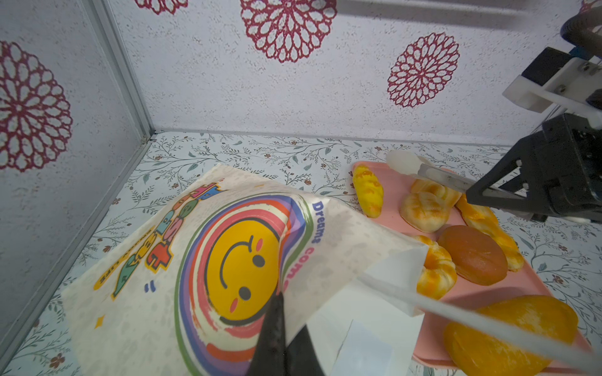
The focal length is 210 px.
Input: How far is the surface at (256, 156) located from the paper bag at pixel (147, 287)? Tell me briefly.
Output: Around 0.415 m.
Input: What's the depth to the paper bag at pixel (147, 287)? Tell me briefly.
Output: Approximately 0.139 m.
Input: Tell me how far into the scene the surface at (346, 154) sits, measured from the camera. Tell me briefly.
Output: 0.566 m from the camera.
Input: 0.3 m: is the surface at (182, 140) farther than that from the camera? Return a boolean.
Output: True
